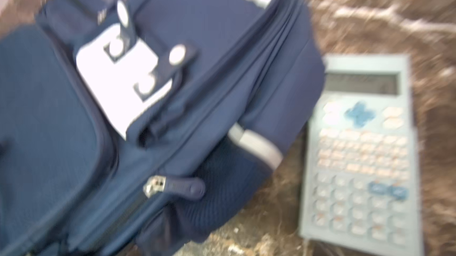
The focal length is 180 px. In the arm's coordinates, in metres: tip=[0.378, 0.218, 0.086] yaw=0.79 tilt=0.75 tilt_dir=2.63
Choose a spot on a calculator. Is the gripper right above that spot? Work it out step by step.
Calculator: pixel (358, 158)
Where the gripper would land: (244, 216)
Error right in the picture ≈ 0.098 m
Error up in the picture ≈ 0.048 m
Picture right, in the arm's axes = (cos(yaw), sin(yaw)) = (cos(0.79), sin(0.79)) = (0.704, 0.710)
Picture up, in the arm's axes = (-sin(yaw), cos(yaw)) = (-0.710, 0.704)
Move = error right × picture right + error up × picture up = 0.098 × (0.704, 0.710) + 0.048 × (-0.710, 0.704) = (0.035, 0.103) m
New position = tip + move = (0.378, 0.218) + (0.035, 0.103) = (0.413, 0.321) m
Length of the move = √(0.035² + 0.103²) = 0.109 m
Lined up (within 0.02 m)? 0.109 ≥ 0.02, so no
